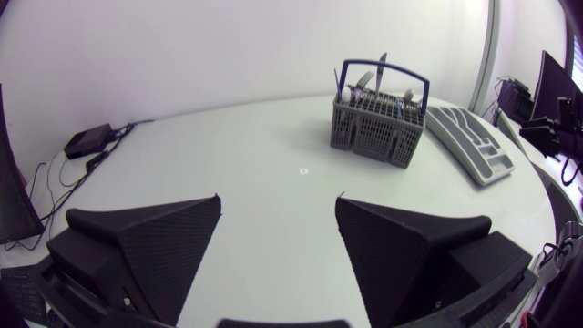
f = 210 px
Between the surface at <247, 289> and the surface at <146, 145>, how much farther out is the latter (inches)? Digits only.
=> 11.9
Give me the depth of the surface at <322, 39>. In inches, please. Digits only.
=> 25.5
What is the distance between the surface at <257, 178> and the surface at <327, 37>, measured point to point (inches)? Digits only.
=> 21.3
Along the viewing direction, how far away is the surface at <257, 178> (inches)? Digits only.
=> 17.3
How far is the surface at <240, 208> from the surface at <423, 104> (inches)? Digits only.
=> 18.3
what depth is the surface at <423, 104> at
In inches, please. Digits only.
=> 15.7
